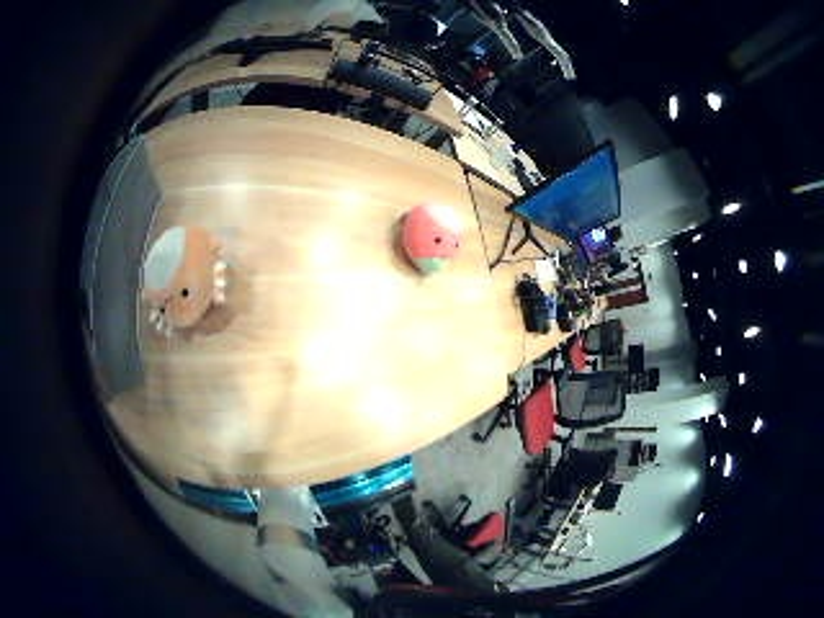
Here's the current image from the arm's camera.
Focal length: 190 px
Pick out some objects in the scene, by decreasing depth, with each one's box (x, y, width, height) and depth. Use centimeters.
red office chair: [566, 335, 24, 36]; 162.7 cm
computer monitor: [579, 227, 34, 36]; 105.4 cm
red office chair: [515, 379, 41, 77]; 93.3 cm
computer monitor: [507, 142, 114, 103]; 55.1 cm
red plush toy: [402, 203, 59, 73]; 31.4 cm

